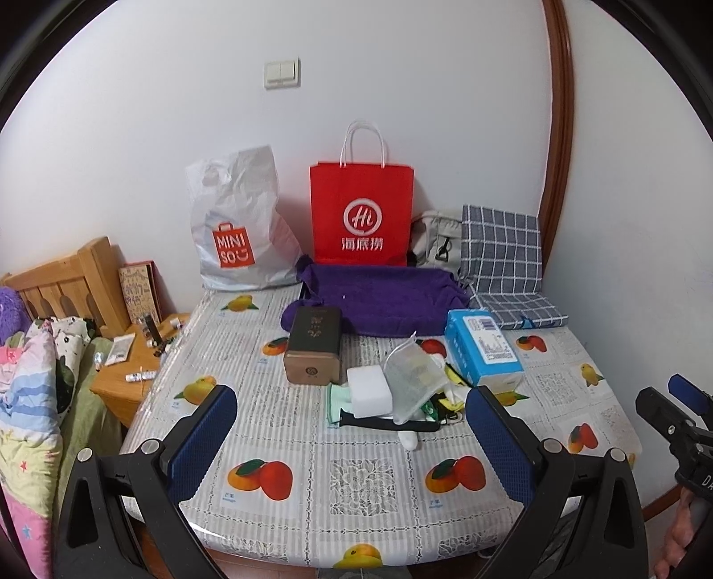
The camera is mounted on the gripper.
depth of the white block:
33.8 centimeters
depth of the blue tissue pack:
38.5 centimeters
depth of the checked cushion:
60.2 centimeters
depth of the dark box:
38.3 centimeters
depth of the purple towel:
58.6 centimeters
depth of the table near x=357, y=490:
27.5 centimeters
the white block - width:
5.1 centimeters
